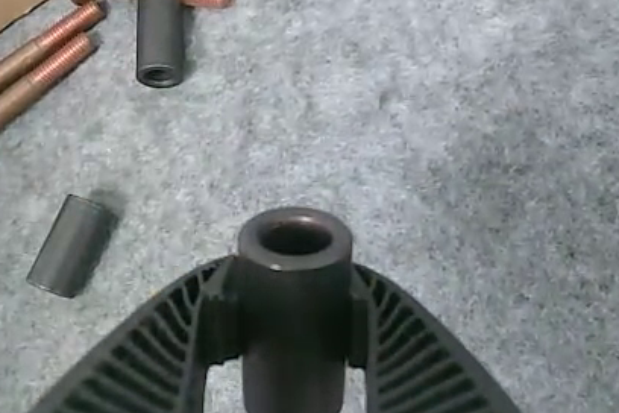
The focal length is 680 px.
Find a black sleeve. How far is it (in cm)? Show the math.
Location: (292, 334)
Opposite edges: (201, 321), (354, 321)
Size in pixels = 354 − 201 = 153 px
Physical size ≈ 2.7 cm
Depth = focal length × physical size ÷ size in pixels = 680 × 2.7 ÷ 153 = 12.0 cm
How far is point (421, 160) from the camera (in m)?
0.23
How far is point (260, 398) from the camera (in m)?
0.13
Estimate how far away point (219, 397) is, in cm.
22.4
